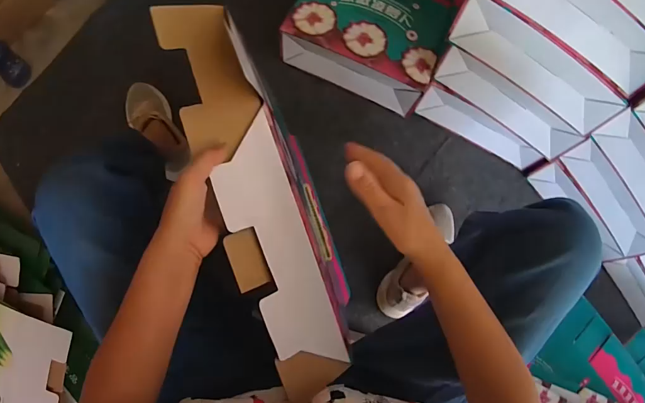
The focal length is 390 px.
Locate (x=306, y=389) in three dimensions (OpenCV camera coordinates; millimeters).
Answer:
(-10, 197, 372)

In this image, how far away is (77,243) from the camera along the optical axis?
335 millimetres

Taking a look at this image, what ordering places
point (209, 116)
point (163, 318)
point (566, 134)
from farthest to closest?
1. point (566, 134)
2. point (209, 116)
3. point (163, 318)

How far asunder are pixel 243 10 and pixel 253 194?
808mm

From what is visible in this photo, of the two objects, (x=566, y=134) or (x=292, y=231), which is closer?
(x=292, y=231)

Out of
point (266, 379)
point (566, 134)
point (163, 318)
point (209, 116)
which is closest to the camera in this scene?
point (163, 318)

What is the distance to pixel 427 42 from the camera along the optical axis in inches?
30.37

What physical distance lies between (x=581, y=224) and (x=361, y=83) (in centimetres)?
57.5

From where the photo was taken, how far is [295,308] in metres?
0.38

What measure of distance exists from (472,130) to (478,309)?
0.60 meters

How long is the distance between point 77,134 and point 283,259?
65.9cm

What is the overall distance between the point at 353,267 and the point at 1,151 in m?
0.88

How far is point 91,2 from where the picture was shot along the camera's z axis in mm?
820

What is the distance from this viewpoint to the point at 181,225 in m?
0.33

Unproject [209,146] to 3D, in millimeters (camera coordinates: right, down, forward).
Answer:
(-109, -53, 359)

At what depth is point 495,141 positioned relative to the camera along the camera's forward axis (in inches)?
32.67

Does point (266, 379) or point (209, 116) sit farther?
point (266, 379)

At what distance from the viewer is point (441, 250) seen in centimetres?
34.7

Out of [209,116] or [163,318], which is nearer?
[163,318]

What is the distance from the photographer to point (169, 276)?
1.065ft

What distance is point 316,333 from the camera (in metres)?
0.40

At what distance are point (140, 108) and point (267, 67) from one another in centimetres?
41.9

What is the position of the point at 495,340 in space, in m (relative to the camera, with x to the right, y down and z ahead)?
(0.166, 0.131, 0.322)
